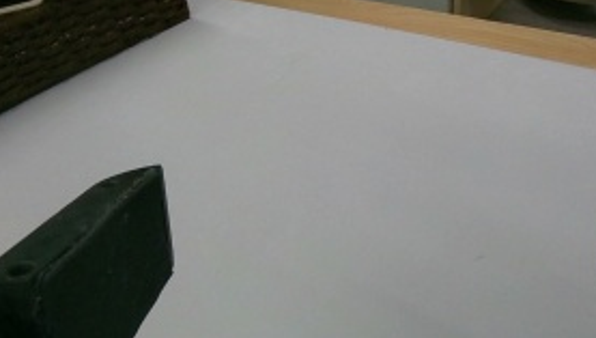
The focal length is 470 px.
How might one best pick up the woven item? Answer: Grip it by its rim
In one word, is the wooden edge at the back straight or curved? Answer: Straight
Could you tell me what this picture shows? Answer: A dark green gripper finger reaches over a plain white surface with a wooden edge, with part of a dark brown woven basket in the top left corner.
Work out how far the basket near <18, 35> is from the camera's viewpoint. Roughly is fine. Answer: ~432 millimetres.
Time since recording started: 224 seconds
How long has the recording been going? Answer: 224 seconds
